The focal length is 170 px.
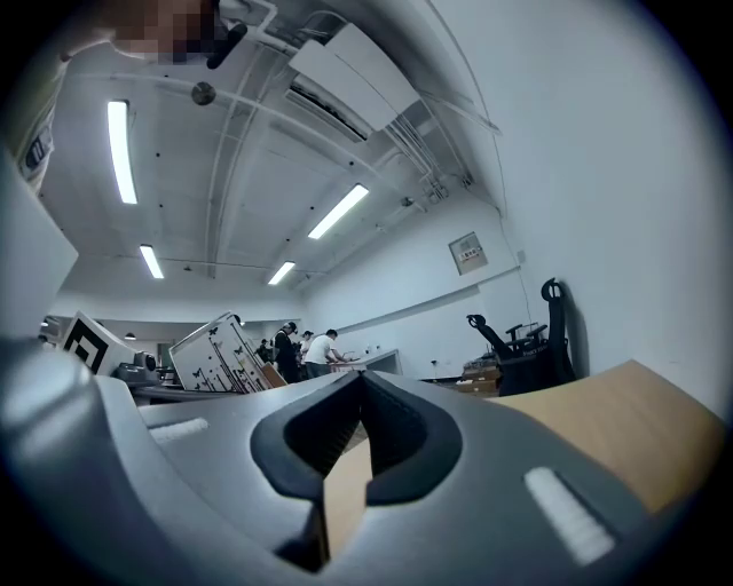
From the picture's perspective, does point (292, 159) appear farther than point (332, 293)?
No

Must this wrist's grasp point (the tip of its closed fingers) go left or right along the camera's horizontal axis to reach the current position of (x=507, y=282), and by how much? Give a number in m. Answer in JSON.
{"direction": "right", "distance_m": 1.932}

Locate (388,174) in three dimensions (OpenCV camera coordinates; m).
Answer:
(0.373, -1.645, 2.224)

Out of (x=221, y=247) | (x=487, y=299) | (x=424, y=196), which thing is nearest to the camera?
(x=487, y=299)

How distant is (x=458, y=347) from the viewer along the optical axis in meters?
2.432

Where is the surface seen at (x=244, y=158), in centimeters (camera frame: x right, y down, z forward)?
(-138.0, -152.2, 150.7)

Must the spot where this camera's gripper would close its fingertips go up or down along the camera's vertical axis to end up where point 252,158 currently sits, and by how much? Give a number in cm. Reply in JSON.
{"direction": "up", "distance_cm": 157.6}

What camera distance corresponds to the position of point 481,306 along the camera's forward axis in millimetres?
2228

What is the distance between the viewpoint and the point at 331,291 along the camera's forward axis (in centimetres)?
453.1

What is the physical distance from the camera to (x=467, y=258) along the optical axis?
7.565 ft

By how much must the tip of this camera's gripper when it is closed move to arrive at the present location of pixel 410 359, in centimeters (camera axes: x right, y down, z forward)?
(88.6, 126.3, 290.5)

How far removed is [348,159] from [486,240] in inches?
86.13

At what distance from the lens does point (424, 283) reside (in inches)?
110.30

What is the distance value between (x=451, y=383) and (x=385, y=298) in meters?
1.903

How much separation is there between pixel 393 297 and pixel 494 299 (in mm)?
1700

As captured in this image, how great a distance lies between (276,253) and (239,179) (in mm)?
2109

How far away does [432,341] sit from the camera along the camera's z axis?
8.998 ft

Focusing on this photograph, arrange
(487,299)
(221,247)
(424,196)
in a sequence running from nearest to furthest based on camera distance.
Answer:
(487,299), (424,196), (221,247)

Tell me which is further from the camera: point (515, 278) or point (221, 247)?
point (221, 247)

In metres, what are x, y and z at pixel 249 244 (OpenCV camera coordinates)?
(-2.365, -0.925, 3.186)

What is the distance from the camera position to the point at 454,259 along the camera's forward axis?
2446 millimetres

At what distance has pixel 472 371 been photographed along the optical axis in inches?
77.74

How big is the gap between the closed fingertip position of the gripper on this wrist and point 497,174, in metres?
1.943

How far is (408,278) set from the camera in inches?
118.45

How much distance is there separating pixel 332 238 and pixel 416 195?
6.035ft

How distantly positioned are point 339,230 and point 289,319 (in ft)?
10.945
